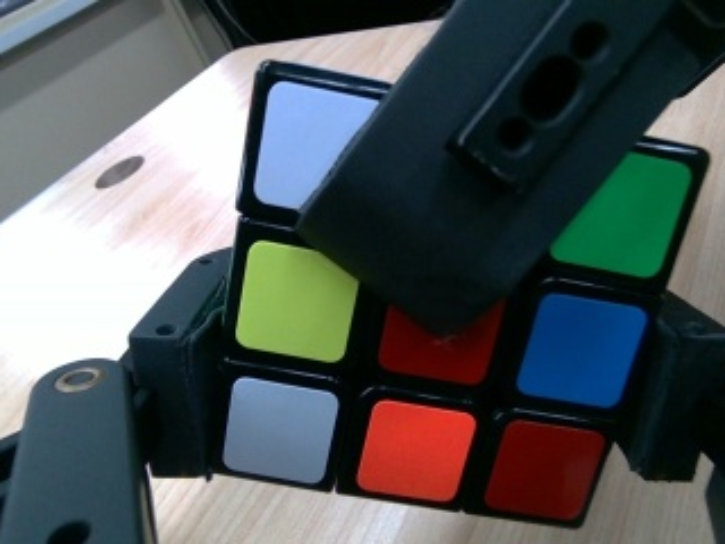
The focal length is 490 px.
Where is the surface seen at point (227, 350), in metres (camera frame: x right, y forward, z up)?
(-0.021, 0.074, -0.012)

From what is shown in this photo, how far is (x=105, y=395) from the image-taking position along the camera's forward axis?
0.063 m

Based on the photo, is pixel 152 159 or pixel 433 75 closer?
pixel 433 75

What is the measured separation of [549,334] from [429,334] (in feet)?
0.057

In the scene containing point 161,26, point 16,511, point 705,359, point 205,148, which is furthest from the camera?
point 161,26

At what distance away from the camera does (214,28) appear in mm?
1803

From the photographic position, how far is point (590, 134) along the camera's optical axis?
6.0 centimetres

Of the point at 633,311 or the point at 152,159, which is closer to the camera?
the point at 633,311

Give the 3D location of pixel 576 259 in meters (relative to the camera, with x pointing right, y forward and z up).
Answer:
(0.030, 0.070, 0.002)

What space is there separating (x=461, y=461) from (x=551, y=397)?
0.055 ft

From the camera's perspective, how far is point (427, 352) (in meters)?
0.073

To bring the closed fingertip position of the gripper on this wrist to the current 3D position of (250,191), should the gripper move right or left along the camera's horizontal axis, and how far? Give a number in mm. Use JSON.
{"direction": "left", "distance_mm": 23}

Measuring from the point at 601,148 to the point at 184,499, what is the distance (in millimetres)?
177

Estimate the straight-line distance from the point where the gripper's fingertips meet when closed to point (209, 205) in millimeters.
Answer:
252

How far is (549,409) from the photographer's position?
0.245ft

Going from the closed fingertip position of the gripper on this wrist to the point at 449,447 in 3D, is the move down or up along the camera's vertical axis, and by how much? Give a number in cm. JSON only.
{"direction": "down", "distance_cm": 2.5}

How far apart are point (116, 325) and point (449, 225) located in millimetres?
251

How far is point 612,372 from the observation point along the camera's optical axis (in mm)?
73

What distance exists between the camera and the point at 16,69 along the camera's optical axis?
4.480 ft

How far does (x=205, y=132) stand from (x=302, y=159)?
1.329ft

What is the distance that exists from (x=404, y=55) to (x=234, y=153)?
0.538 ft

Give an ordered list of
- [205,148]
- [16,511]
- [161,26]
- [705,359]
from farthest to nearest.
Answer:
1. [161,26]
2. [205,148]
3. [705,359]
4. [16,511]

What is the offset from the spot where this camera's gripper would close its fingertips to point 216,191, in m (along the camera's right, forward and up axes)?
(-0.110, 0.233, 0.059)

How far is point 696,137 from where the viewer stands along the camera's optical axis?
0.229 meters

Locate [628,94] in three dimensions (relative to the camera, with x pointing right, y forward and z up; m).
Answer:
(0.034, 0.062, 0.022)

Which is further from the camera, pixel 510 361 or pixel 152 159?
pixel 152 159

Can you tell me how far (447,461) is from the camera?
7.6 centimetres
